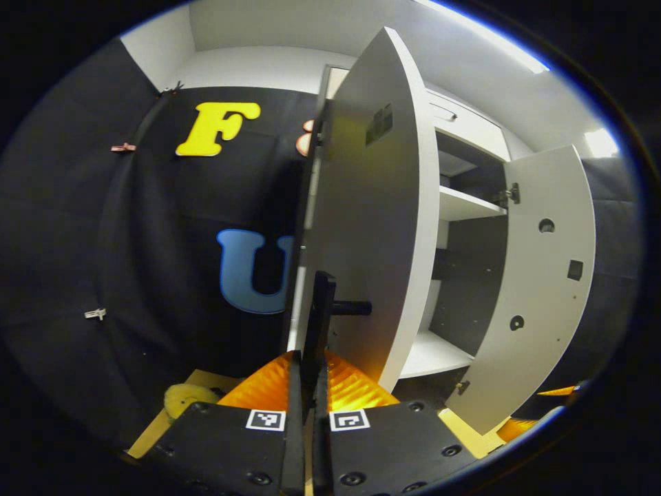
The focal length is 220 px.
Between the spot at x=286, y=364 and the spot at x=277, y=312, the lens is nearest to the spot at x=286, y=364.
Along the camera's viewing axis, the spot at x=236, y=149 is 65.1 cm out.
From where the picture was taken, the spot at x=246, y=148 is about 65.8 cm away.
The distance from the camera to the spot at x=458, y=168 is 58.2 cm.
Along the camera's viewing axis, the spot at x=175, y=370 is 60.8 cm out.
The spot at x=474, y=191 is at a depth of 56.6 cm.
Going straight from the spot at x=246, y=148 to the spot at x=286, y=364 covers 77.2 cm.
